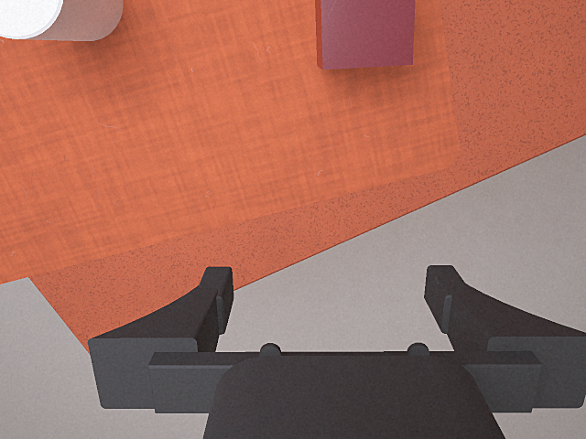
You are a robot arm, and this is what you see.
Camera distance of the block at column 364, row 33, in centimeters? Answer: 23.8 cm
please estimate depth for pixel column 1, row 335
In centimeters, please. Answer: 116.7 cm
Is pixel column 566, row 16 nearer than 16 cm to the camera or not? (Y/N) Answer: N
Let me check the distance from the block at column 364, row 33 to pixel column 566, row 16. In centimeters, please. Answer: 14.4 cm
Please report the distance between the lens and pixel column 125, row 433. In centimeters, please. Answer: 129.1 cm
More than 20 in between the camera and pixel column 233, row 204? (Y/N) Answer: N
